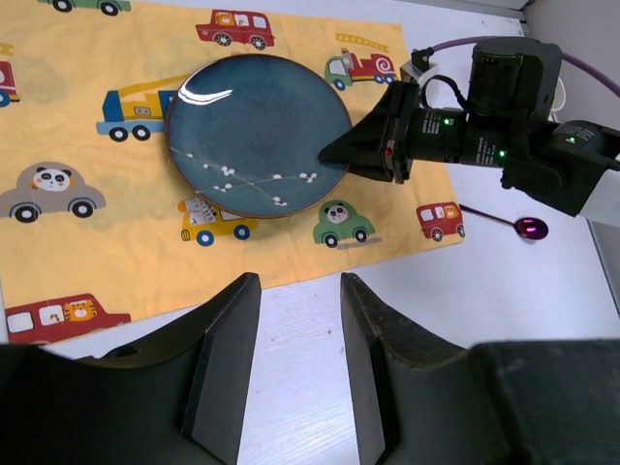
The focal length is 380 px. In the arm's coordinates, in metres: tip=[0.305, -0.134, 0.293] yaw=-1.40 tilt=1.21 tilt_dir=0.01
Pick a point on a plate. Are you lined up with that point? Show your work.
Plate: at (254, 130)
Spot straight below the gripper: (205, 323)
Offset right in the image ≈ 0.041 m
Offset up in the image ≈ 0.229 m
Image right, in the arm's axes = (cos(yaw), sin(yaw)) = (cos(-1.40), sin(-1.40)) = (0.170, -0.985)
Image up, in the arm's axes = (-sin(yaw), cos(yaw)) = (0.985, 0.170)
Move = offset right × image right + offset up × image up = 0.041 × (0.170, -0.985) + 0.229 × (0.985, 0.170) = (0.233, -0.001) m
Goal = tip + move = (0.305, -0.134) + (0.233, -0.001) = (0.538, -0.135) m
Distance to move = √(0.233² + (-0.001)²) = 0.233 m
Lined up (within 0.02 m)? 0.233 ≥ 0.02, so no
